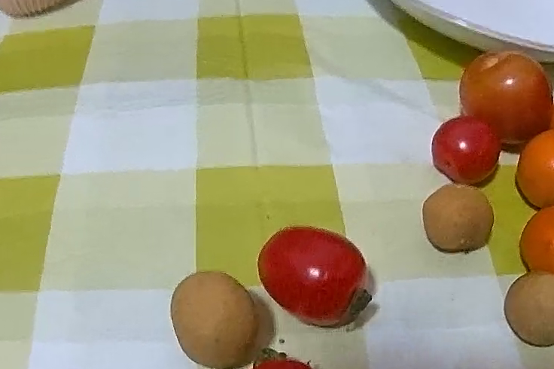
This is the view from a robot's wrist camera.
If this photo were mirrored horizontally, which would appear on the left, the small dark red tomato @ (465, 141) or the cherry tomato @ (310, 271)? Answer: the small dark red tomato
Scanning the photo bottom row first and moving up, which gets encountered earlier, the cherry tomato @ (310, 271) or the small dark red tomato @ (465, 141)? Answer: the cherry tomato
Suppose the brown egg-shaped fruit @ (214, 318) is centered in the frame; which way should the camera turn to center the small dark red tomato @ (465, 141) instead, right or left? Answer: right
Which of the brown egg-shaped fruit @ (214, 318) or the cherry tomato @ (310, 271) does not have the other one to its left, from the camera's view? Answer: the brown egg-shaped fruit
